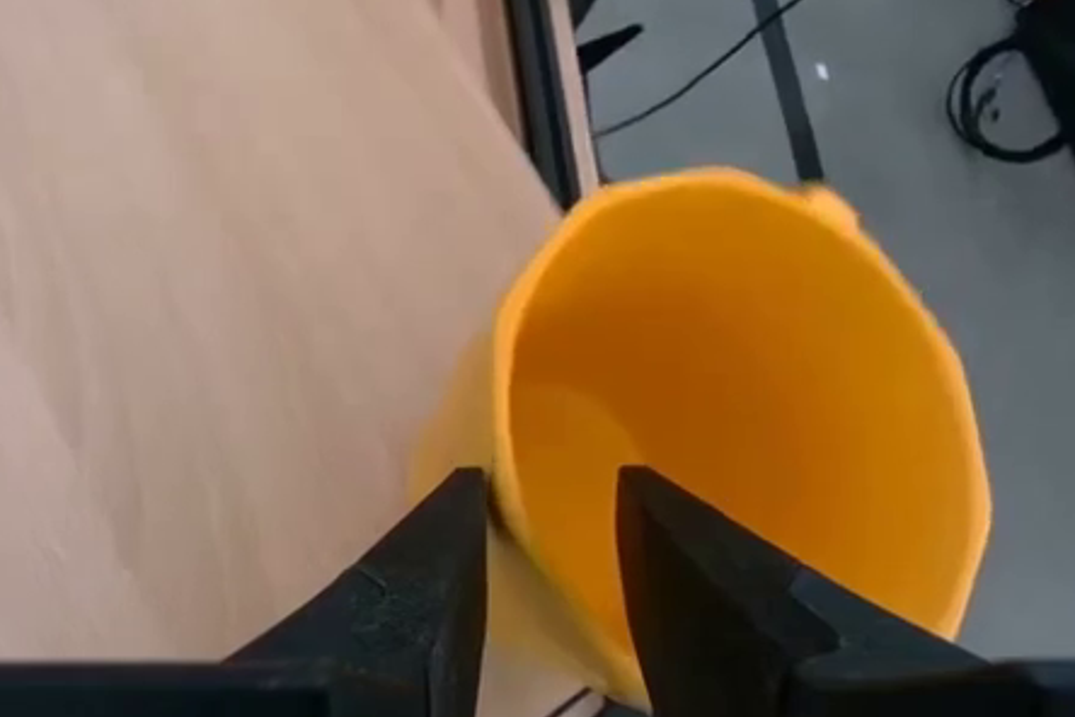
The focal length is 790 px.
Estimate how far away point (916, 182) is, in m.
1.682
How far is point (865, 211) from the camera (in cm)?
160.6
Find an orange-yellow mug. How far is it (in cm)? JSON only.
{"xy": [715, 347], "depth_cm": 15.9}
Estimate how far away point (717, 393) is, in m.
0.163
